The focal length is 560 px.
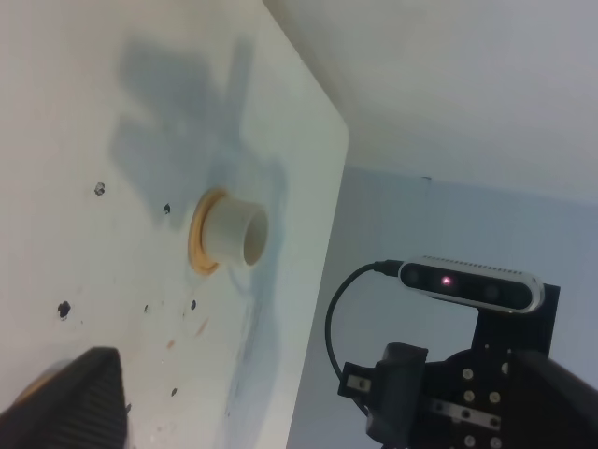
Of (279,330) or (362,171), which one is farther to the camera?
(362,171)

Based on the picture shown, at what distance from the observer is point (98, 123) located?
307mm

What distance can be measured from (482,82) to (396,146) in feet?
0.884

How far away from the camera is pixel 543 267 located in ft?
3.126

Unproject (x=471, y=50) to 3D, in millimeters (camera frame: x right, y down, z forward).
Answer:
(165, -175, 563)

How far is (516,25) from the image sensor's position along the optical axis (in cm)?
50.7

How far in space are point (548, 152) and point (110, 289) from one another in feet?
2.066

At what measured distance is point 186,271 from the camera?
43.8cm

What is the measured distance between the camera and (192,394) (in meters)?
0.498

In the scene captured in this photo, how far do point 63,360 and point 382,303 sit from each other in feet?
2.452

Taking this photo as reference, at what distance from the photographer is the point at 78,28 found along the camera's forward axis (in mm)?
278

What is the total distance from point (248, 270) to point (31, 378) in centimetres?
27.0

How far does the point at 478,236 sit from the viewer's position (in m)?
0.988

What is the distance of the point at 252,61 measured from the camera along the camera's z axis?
465 mm

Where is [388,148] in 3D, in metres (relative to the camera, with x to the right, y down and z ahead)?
(0.135, -0.128, 0.907)

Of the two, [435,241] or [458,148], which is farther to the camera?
[435,241]

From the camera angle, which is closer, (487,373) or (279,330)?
(487,373)
